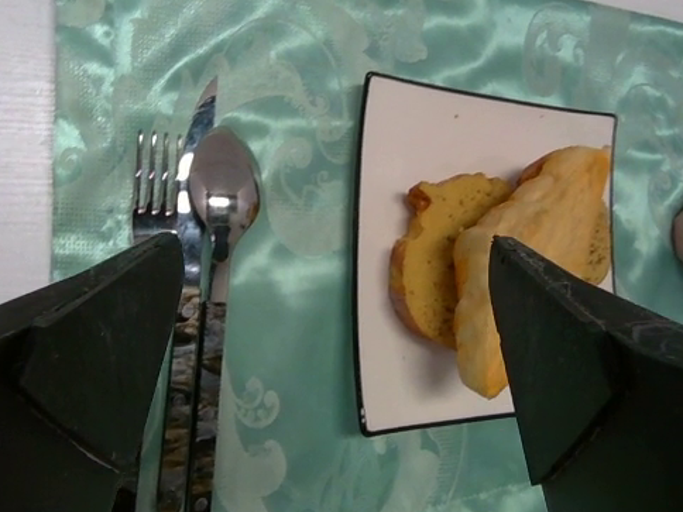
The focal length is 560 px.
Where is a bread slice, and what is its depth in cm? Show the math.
Pixel: (446, 208)
Edges: (409, 328), (466, 174)
Size in pixels = sqrt((466 - 409)^2 + (328 - 174)^2) = 164 px
Actual size ≈ 10.0 cm
Distance = focal length * actual size / size in pixels = 560 * 10.0 / 164 = 34.1 cm
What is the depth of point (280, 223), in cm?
32.5
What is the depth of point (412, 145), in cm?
35.4
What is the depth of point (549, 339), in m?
0.105
